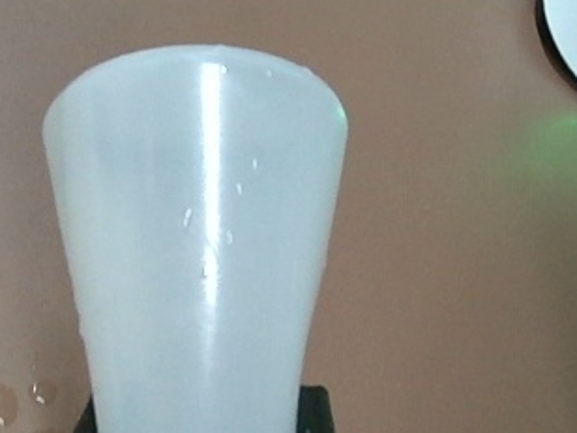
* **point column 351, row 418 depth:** 401 mm
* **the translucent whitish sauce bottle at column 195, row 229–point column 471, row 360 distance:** 364 mm
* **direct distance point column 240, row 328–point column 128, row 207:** 29 mm
